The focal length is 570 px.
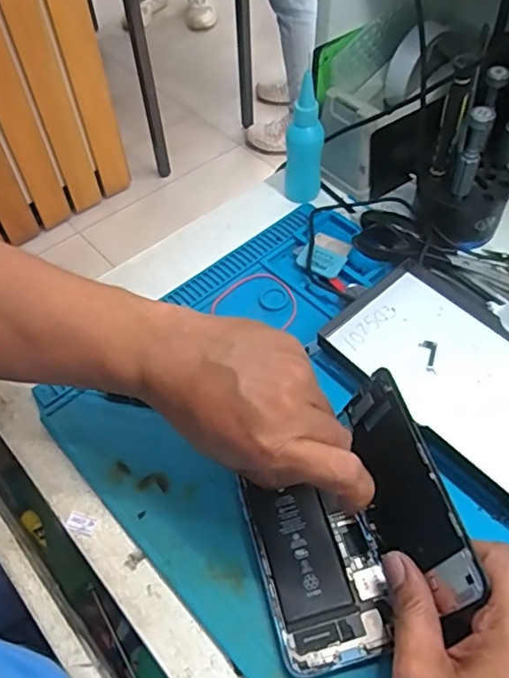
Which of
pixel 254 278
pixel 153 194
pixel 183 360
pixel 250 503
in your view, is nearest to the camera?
pixel 183 360

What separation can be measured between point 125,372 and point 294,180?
0.301 metres

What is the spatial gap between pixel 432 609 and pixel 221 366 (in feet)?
0.565

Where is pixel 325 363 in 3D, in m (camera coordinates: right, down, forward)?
(0.055, 0.019, 0.444)

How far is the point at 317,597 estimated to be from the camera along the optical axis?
34.2cm

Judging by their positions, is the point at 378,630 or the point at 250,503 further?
the point at 250,503

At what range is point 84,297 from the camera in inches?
12.96

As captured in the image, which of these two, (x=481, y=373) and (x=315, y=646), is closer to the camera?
(x=315, y=646)

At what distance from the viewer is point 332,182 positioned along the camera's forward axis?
0.574 meters

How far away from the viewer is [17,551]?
0.396 metres

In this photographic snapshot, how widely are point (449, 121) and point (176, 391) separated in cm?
30.3

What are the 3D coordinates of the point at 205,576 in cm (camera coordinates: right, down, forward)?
(-3.1, 14.9, 35.8)

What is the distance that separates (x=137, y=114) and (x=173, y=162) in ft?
0.929

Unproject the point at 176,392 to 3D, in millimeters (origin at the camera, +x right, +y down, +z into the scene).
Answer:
(-44, 30, 323)

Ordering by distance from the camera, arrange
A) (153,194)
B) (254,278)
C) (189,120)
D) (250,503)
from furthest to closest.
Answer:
(189,120)
(153,194)
(254,278)
(250,503)

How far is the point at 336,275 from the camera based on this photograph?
495 millimetres

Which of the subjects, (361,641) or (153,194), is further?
(153,194)

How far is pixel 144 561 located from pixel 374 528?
0.149 meters

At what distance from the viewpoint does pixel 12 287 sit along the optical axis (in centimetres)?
31.9

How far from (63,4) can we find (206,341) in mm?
1367

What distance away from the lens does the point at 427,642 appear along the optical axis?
281 mm

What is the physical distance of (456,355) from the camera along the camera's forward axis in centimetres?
43.5

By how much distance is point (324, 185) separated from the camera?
0.574m
